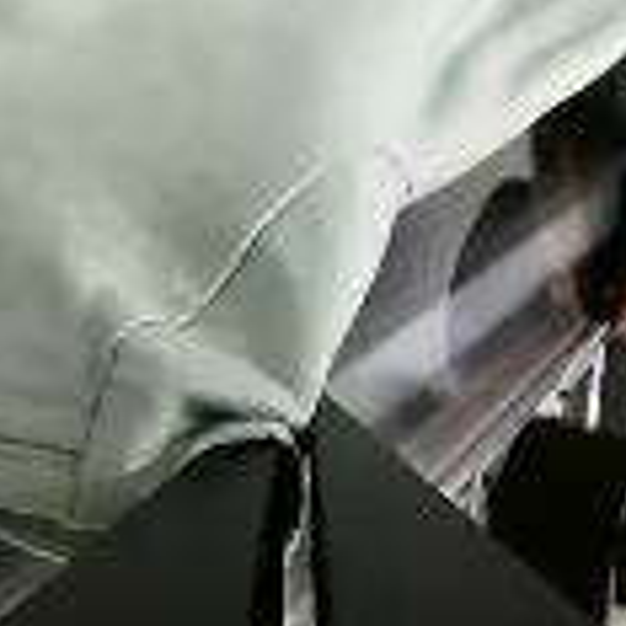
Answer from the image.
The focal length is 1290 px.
Prompt: Need depth of the surface at 548,296 from the camera. A rough figure will do.
Response: 81 centimetres

Prompt: As seen in the photo, which lies farther from the camera: the surface at 409,339 or the surface at 553,569?
Response: The surface at 553,569

Prompt: What's the camera depth reading for the surface at 521,136? A rough figure will do.
Response: 69 centimetres

Prompt: What's the depth of the surface at 548,494 in this frame? A rough figure will do.
Response: 71 centimetres

